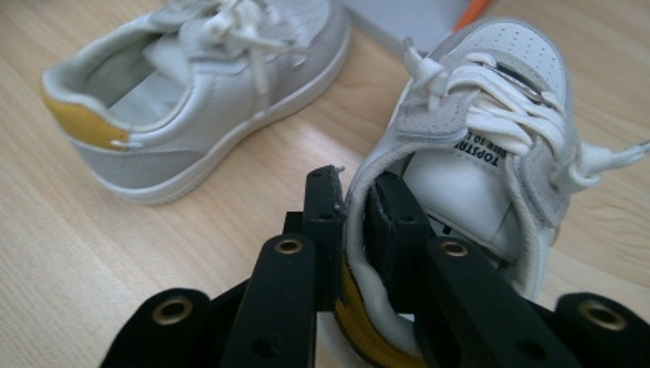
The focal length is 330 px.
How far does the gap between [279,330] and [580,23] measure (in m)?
0.291

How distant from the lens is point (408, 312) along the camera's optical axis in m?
0.081

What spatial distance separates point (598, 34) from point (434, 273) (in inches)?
10.27

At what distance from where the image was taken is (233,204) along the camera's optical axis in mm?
178

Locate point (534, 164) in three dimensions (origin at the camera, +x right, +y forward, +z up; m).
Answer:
(0.056, 0.089, 0.005)

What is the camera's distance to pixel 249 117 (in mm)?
163

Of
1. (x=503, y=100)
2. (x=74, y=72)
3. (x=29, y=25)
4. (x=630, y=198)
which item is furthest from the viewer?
(x=29, y=25)

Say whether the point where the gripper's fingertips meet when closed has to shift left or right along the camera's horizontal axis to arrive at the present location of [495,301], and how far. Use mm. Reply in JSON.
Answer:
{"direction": "right", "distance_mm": 20}

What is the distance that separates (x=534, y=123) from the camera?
89 mm

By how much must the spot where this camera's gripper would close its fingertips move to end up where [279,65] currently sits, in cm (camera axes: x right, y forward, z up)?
(-3.0, 4.5, 6.2)

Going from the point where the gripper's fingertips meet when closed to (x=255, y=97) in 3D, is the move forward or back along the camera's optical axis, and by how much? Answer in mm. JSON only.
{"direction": "forward", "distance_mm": 43}

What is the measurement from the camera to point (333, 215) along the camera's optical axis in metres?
0.082

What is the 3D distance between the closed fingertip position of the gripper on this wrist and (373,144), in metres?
0.087

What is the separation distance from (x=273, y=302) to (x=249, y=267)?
0.116 m

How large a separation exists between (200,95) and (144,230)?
0.083 meters

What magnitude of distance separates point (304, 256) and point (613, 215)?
19.9 centimetres

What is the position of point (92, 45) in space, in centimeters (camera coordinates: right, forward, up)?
(-9.7, 13.9, 5.8)

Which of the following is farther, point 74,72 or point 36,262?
point 36,262

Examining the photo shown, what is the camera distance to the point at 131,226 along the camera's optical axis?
0.172 m

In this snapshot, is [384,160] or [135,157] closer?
[384,160]

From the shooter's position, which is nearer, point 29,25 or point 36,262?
point 36,262

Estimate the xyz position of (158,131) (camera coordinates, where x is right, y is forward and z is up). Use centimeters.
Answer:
(-6.4, 12.9, 2.0)

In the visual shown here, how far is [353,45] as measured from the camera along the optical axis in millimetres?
217

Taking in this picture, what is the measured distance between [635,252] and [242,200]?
21.0cm

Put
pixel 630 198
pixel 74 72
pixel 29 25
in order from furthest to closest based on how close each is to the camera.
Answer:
pixel 29 25
pixel 630 198
pixel 74 72

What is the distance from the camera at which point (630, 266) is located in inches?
6.80

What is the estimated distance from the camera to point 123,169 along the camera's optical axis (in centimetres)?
13.9
